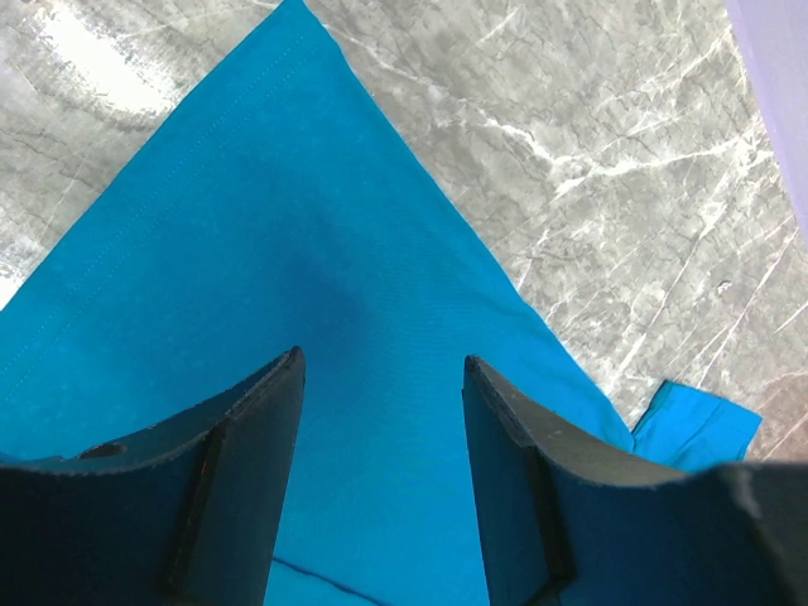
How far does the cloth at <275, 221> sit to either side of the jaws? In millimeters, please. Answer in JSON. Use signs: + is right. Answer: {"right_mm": -51}
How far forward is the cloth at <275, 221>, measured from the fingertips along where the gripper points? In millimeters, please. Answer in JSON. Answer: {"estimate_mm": 86}
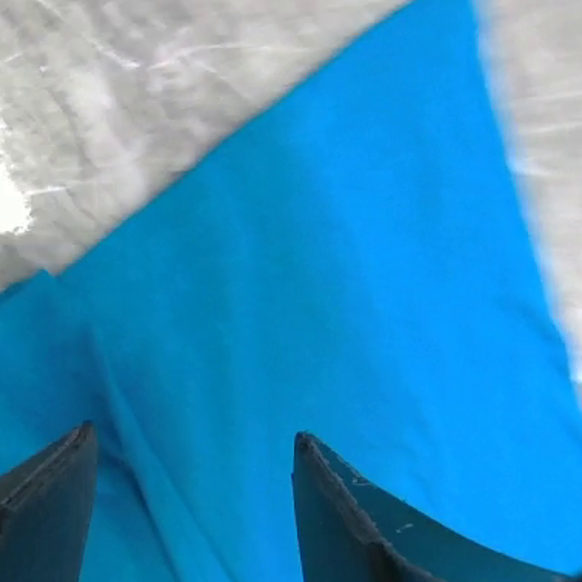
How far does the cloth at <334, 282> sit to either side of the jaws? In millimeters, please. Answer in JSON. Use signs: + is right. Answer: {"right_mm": 56}
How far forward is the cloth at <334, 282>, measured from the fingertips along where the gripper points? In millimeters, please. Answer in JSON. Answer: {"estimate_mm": 120}
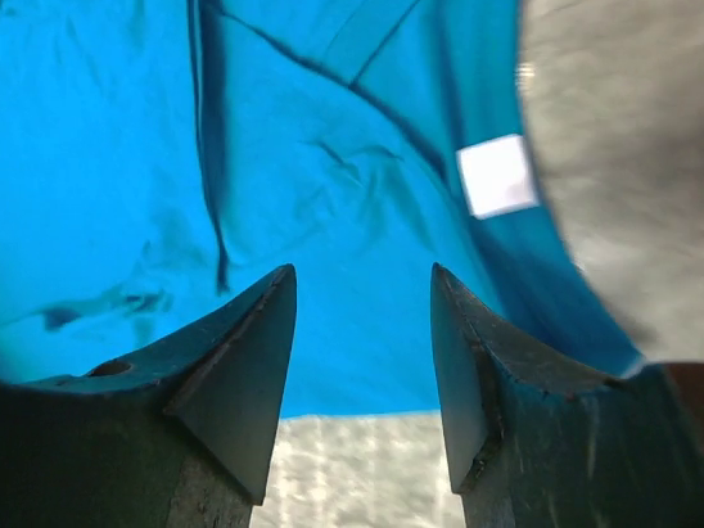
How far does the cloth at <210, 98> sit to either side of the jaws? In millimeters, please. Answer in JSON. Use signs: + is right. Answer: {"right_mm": -78}
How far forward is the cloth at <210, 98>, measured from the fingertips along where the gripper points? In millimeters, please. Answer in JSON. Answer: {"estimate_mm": 119}
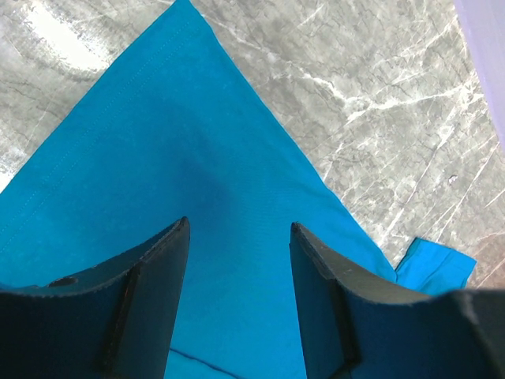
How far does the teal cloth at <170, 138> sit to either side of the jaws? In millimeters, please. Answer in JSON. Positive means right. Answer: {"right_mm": -52}
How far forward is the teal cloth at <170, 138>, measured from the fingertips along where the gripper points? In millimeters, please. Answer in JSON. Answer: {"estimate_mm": 85}
